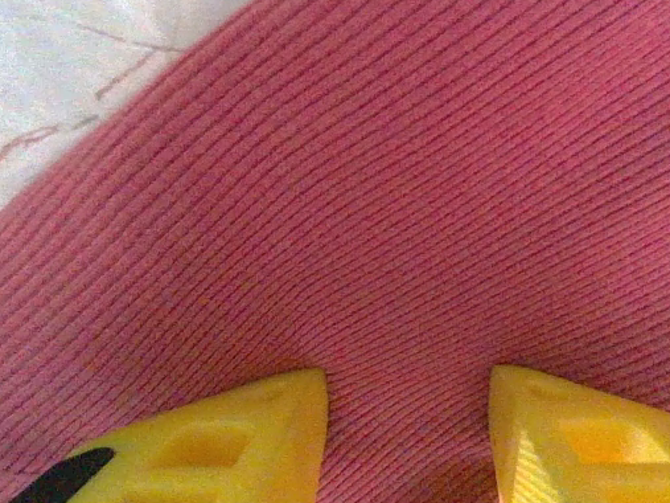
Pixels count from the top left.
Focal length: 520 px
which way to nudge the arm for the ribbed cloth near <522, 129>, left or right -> Right.
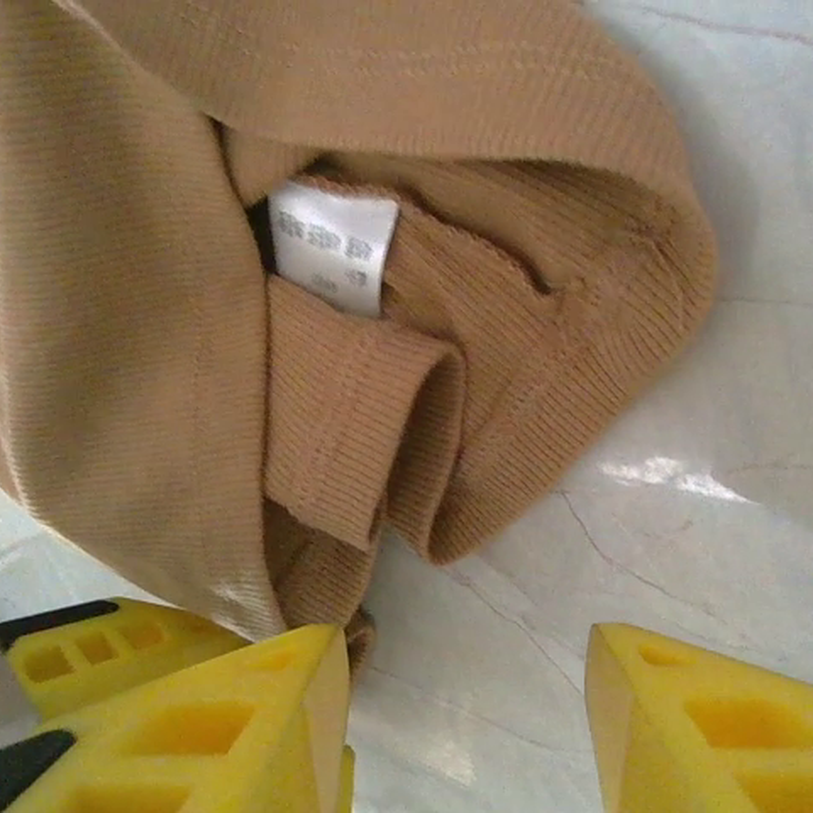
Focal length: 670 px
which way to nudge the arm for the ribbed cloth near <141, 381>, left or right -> Left.
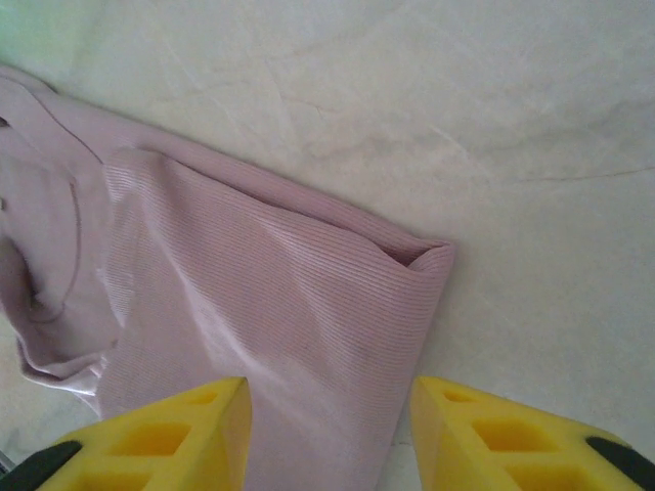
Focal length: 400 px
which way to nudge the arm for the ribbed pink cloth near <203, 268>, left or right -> Left.
